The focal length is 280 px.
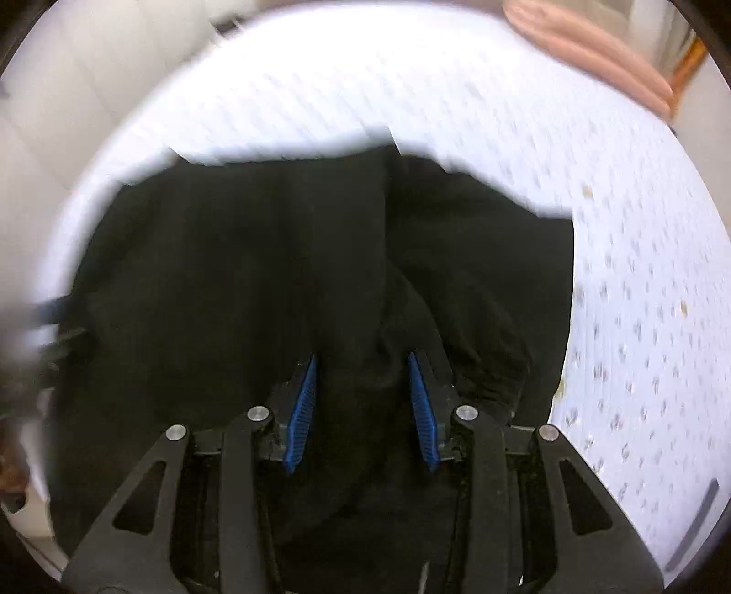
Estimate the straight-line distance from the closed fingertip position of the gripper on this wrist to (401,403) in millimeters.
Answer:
32

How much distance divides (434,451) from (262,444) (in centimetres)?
5.6

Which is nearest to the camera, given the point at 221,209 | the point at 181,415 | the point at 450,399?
the point at 450,399

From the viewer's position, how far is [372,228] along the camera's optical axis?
0.175 metres

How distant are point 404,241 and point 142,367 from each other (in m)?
0.200

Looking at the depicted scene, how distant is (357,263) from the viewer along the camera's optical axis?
167 mm

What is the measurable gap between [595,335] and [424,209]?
184 millimetres

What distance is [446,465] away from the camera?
0.246 ft

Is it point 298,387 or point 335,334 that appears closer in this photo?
point 298,387

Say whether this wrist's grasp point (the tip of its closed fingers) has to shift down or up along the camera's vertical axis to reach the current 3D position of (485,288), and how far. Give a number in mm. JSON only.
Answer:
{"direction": "up", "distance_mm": 40}

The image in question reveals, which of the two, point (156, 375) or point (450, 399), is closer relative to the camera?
point (450, 399)

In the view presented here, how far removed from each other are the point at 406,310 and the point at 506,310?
6.7 centimetres

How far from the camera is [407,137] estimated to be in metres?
0.276

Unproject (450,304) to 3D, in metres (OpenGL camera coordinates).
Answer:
(0.054, -0.006, -0.167)

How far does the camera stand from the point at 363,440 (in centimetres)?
13.5

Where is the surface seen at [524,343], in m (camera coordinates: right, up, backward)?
(0.102, -0.031, -0.154)

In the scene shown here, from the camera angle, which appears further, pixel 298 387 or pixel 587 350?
pixel 587 350

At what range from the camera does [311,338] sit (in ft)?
0.516

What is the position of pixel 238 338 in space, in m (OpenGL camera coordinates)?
(-0.074, -0.026, -0.157)

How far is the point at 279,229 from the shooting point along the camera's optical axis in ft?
0.595

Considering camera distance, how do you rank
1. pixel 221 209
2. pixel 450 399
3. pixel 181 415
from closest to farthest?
pixel 450 399, pixel 181 415, pixel 221 209

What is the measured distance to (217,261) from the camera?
17.5cm

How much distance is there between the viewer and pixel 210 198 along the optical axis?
0.190 meters

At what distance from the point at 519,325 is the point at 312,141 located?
28.3 centimetres

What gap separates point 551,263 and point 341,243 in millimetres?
151

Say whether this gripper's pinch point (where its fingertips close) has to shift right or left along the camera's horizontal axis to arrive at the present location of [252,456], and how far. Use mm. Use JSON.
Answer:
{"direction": "left", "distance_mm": 33}

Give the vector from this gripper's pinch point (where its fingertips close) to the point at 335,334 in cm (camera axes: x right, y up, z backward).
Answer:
(-1.6, 1.4, -2.6)
